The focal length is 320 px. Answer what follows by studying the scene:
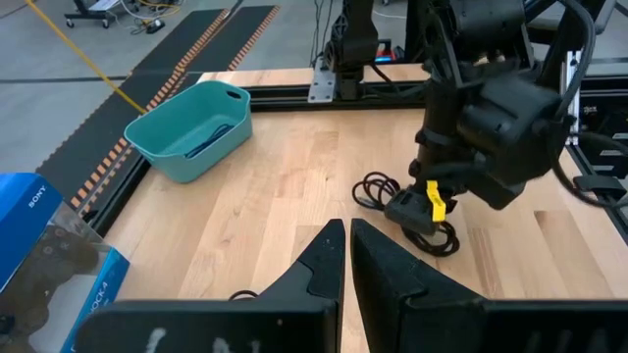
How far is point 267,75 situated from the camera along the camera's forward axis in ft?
2.513

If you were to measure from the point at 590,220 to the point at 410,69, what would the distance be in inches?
17.92

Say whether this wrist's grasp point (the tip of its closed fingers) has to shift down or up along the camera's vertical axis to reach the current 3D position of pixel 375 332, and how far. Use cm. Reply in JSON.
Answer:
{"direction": "down", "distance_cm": 1.7}

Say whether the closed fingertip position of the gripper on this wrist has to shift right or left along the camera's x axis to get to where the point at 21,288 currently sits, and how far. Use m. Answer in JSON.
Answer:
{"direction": "left", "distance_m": 0.285}

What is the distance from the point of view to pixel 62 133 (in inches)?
87.77

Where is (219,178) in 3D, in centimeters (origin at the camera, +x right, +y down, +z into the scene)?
(-16.7, -0.1, 54.6)

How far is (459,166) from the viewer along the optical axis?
32.4cm

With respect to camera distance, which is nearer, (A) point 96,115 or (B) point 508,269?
(B) point 508,269

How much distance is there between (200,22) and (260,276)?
12.237ft

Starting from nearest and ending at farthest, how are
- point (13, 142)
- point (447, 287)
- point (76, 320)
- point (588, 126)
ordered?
point (447, 287)
point (76, 320)
point (588, 126)
point (13, 142)

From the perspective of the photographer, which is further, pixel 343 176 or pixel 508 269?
pixel 343 176

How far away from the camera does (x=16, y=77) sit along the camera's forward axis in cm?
294.3

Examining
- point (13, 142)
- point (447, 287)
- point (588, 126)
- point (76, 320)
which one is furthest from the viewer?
point (13, 142)

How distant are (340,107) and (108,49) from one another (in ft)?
11.649

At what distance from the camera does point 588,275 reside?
369 mm

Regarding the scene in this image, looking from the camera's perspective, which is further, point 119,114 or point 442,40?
point 119,114

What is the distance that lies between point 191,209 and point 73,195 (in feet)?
5.682

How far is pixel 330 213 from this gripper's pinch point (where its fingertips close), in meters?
0.363

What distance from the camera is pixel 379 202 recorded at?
460mm

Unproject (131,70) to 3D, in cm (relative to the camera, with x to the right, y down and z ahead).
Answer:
(-164.2, -97.4, 280.2)

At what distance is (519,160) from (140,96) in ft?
9.095

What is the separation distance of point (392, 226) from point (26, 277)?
0.408m

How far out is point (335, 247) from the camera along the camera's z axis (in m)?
0.079

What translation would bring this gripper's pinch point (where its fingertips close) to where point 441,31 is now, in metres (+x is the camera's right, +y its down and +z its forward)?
(0.093, -0.141, 0.151)

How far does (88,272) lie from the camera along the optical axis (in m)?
0.375

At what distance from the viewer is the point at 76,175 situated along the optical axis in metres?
1.902

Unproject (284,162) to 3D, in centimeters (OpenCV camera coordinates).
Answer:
(-5.7, -3.0, 55.8)
